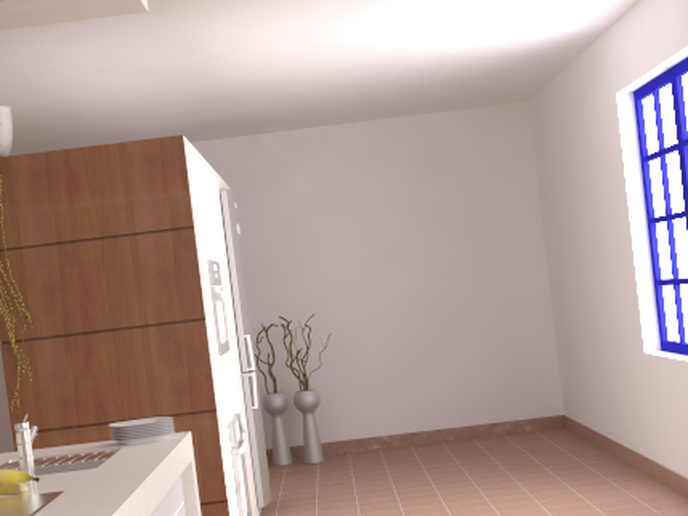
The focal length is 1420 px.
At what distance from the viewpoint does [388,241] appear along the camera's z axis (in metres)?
10.9

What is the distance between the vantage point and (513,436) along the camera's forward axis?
1067 centimetres

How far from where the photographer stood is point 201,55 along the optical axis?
716 centimetres

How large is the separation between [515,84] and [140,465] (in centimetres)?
608

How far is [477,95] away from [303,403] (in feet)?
8.33

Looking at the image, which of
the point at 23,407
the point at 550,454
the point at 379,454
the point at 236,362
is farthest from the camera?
the point at 379,454

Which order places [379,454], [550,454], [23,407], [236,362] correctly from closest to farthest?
[23,407], [236,362], [550,454], [379,454]

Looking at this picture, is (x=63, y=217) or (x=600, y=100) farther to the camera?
(x=600, y=100)

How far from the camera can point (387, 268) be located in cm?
1089

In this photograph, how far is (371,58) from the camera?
26.0ft

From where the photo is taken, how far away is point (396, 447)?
10810 millimetres

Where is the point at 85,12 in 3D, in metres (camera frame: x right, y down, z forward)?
(-0.93, -0.88, 5.16)

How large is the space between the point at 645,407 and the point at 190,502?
3.64 meters

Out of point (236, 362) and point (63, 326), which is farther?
point (236, 362)

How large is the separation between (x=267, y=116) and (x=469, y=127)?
1811 millimetres

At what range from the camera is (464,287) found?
35.7 feet

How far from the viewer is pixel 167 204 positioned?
20.2 ft

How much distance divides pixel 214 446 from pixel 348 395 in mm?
4768

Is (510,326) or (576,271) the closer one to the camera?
(576,271)

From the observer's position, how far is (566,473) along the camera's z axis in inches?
334

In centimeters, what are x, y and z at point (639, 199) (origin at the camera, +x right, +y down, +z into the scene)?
(162, -32, 792)

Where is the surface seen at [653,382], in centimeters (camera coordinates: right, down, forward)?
(168, 68, 774)

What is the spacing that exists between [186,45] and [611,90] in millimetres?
2526
